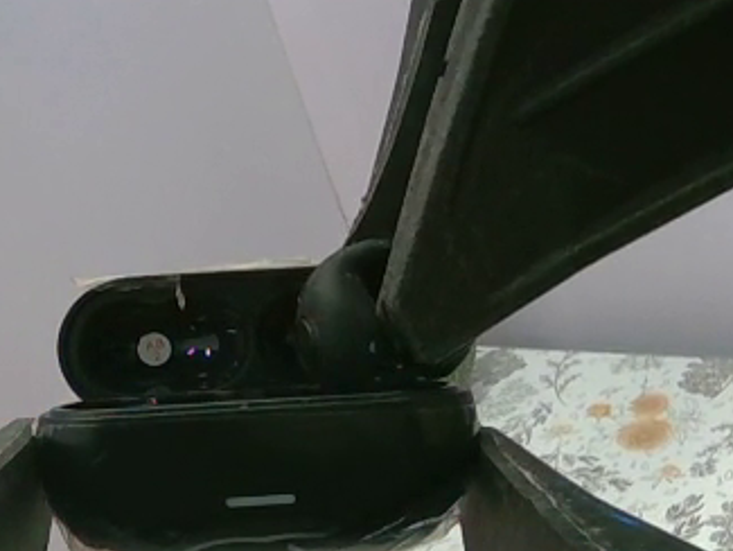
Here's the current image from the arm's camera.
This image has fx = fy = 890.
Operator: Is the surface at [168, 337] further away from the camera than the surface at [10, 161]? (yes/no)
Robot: no
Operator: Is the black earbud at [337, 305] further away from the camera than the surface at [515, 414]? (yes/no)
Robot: no
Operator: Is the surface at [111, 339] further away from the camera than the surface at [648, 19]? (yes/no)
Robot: yes
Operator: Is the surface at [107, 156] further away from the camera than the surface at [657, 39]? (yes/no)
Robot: yes
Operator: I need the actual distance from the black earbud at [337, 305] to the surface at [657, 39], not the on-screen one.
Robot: 58 millimeters
